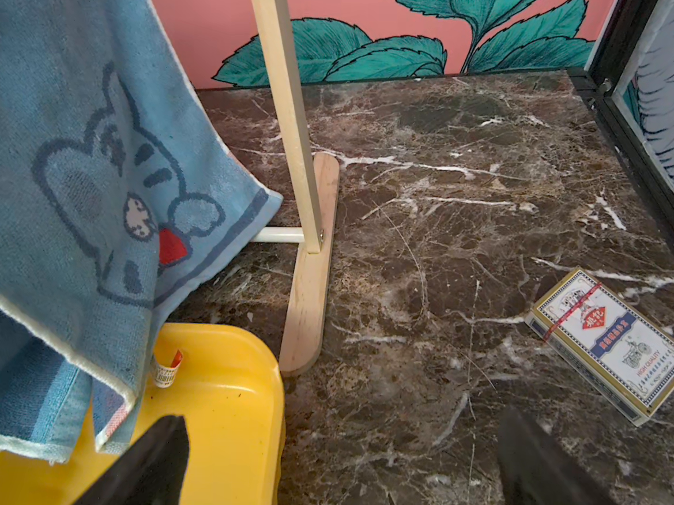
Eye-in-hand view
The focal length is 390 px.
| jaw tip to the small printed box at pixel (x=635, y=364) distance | 26 cm |
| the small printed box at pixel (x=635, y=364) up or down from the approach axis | down |
